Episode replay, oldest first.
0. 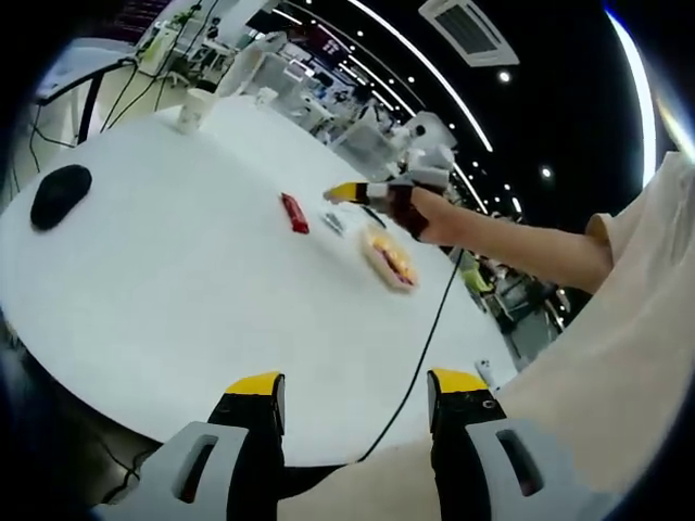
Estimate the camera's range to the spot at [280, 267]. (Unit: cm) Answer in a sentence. Relative to the camera, the spot at [280, 267] sits at a depth of 31.6 cm.
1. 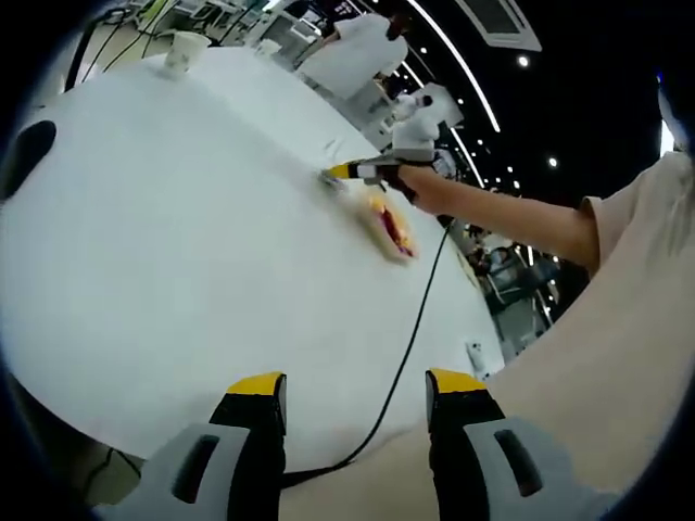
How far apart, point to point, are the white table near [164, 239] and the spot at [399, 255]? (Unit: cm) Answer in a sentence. Taking depth into account, the white table near [164, 239] and the spot at [399, 255] are 41.2 cm apart.
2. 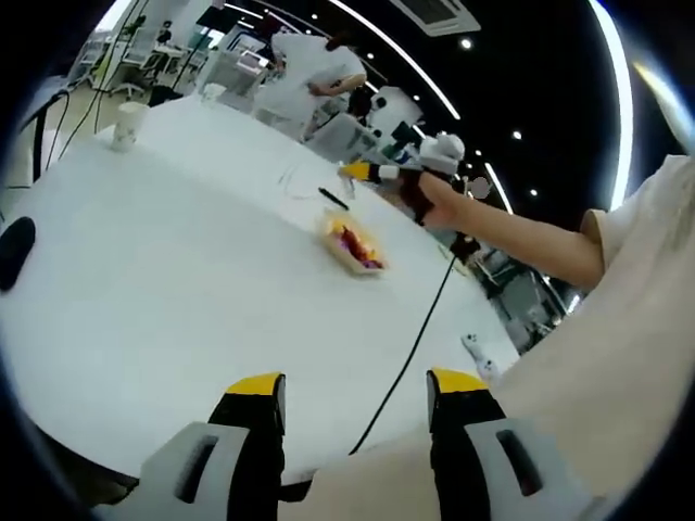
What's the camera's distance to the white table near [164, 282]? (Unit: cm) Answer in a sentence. The distance from the camera to the white table near [164, 282] comes out to 19.7 cm.
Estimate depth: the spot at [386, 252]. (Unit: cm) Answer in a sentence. The z-distance from the camera to the spot at [386, 252] is 73.3 cm.
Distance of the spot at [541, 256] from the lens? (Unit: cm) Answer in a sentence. The camera sees the spot at [541, 256] at a depth of 27.0 cm.
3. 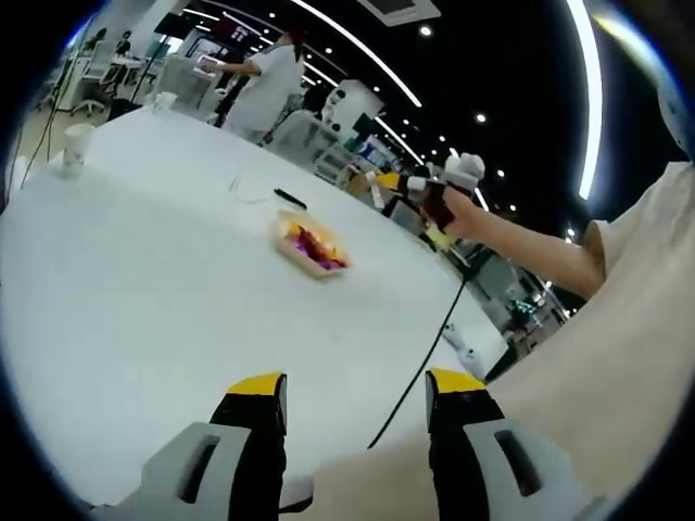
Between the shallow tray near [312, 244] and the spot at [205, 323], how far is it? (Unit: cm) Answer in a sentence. The direct distance between the spot at [205, 323] and the shallow tray near [312, 244] works out to 29.5 cm.
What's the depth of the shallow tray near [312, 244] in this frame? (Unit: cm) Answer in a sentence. The distance from the camera to the shallow tray near [312, 244] comes out to 48.8 cm.
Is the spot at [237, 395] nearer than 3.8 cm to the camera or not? No
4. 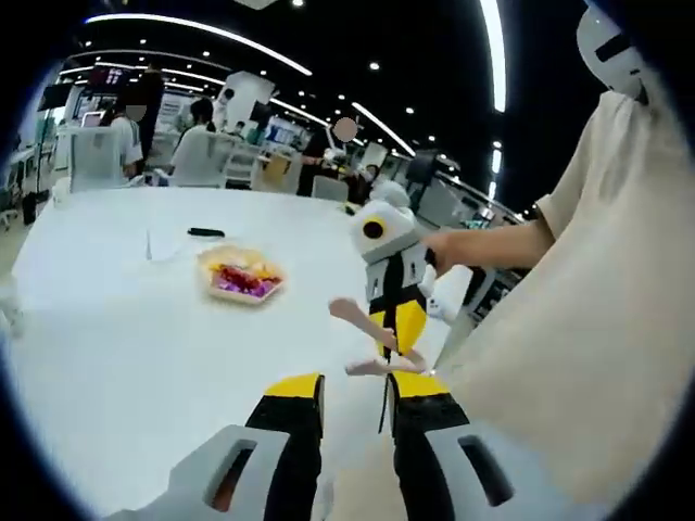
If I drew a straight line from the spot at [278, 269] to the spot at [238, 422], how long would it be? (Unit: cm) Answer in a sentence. The Euclidean distance from the spot at [278, 269] to the spot at [238, 422] measures 38.6 cm.
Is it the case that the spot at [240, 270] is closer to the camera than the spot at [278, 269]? Yes
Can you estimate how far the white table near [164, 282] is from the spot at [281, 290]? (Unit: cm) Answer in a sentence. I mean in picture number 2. A straight line from the spot at [281, 290] to the white table near [164, 282] would be 17.1 cm long.
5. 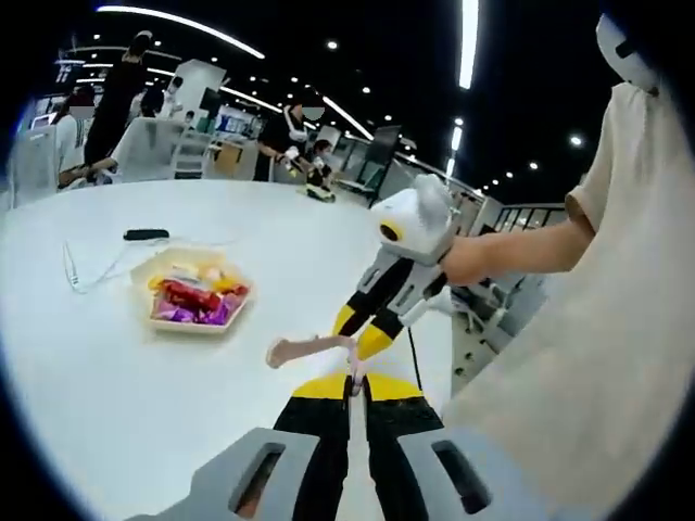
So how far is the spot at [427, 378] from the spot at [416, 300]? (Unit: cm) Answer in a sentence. The actual distance between the spot at [427, 378] and the spot at [416, 300] is close to 23.7 cm.
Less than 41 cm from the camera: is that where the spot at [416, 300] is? Yes
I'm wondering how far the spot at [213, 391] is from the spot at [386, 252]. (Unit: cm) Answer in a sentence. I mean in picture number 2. distance from the spot at [386, 252] to the spot at [213, 391] is roughly 63.6 cm
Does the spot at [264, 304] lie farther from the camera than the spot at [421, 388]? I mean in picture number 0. No
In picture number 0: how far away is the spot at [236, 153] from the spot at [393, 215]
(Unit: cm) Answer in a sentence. Between the spot at [393, 215] and the spot at [236, 153], the distance is 35.6 cm.
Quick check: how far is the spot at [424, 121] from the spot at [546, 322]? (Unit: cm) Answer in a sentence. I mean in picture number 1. The straight-line distance between the spot at [424, 121] and the spot at [546, 322] is 613.9 cm.
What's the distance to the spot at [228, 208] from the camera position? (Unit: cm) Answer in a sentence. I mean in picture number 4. The z-distance from the camera to the spot at [228, 208] is 81.6 cm.
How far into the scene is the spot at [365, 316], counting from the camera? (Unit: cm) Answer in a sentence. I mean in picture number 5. In camera coordinates, the spot at [365, 316] has a depth of 25.6 cm.
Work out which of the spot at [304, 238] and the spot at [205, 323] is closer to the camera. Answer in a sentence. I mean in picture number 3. The nearer to the camera, of the spot at [304, 238] and the spot at [205, 323], is the spot at [205, 323].
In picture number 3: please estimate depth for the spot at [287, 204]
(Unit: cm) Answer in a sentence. The spot at [287, 204] has a depth from the camera of 64.1 cm.
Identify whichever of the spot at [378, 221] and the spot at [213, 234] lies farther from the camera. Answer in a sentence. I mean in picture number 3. Given the spot at [378, 221] and the spot at [213, 234], the farther one from the lens is the spot at [378, 221].
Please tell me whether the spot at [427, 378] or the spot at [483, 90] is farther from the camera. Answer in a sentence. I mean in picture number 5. Depth comparison of the spot at [427, 378] and the spot at [483, 90]: the farther is the spot at [483, 90].
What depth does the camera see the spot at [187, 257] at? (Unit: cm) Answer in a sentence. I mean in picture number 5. The z-distance from the camera to the spot at [187, 257] is 35.3 cm.
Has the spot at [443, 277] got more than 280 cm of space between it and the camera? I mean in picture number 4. No
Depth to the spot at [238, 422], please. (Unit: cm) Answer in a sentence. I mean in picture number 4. In camera coordinates, the spot at [238, 422] has a depth of 22.6 cm.
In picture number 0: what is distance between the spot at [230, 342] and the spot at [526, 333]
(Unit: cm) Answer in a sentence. Measured in 3D, the distance from the spot at [230, 342] to the spot at [526, 333] is 634.1 cm.
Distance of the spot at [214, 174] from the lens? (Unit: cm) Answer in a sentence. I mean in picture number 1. From the lens, the spot at [214, 174] is about 22.0 cm away.
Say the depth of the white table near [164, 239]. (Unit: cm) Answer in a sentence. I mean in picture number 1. The range from the camera to the white table near [164, 239] is 14.8 cm.
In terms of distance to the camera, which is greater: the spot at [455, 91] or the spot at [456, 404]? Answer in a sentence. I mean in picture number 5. Comparing how far the spot at [455, 91] and the spot at [456, 404] are from the camera, the farther is the spot at [455, 91].
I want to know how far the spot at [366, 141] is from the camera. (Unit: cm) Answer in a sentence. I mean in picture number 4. The camera is separated from the spot at [366, 141] by 532.1 cm.
